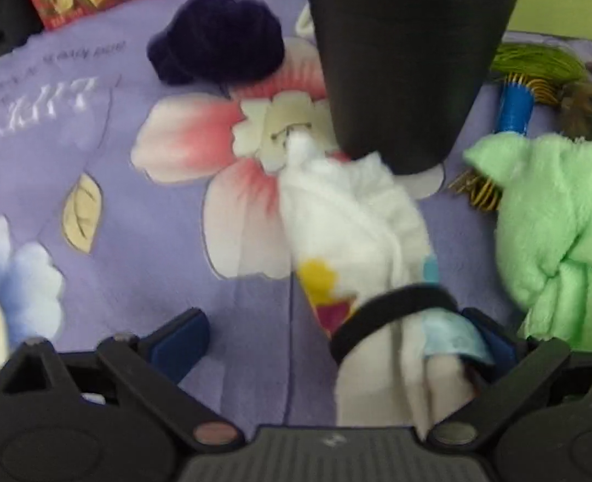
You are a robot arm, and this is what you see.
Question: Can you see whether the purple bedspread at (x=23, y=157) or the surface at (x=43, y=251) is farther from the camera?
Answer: the purple bedspread at (x=23, y=157)

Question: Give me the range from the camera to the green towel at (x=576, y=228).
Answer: 11.4 cm

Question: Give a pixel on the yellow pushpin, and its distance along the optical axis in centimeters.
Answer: not found

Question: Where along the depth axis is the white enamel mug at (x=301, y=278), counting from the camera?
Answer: white enamel mug not visible

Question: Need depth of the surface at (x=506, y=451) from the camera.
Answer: 5.2 cm

